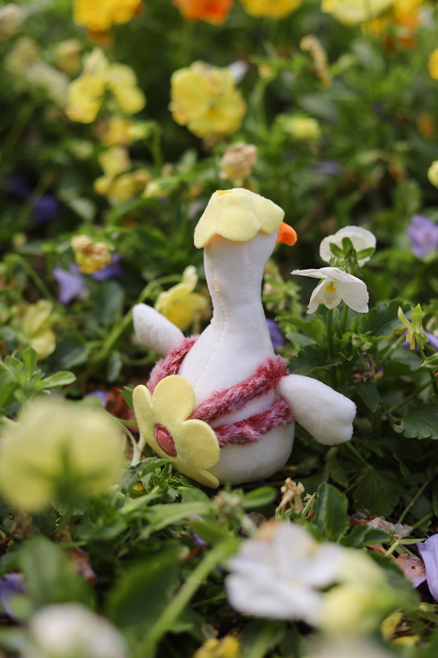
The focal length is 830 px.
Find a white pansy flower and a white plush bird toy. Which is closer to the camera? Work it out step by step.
White pansy flower: pixel (283, 573), depth ≈ 31.2 cm
White plush bird toy: pixel (230, 362), depth ≈ 42.0 cm
Compare the depths: 31.2 < 42.0
Closer to the camera: white pansy flower
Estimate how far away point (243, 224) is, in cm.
40.8
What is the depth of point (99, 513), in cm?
37.8
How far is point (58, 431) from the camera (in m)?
0.313
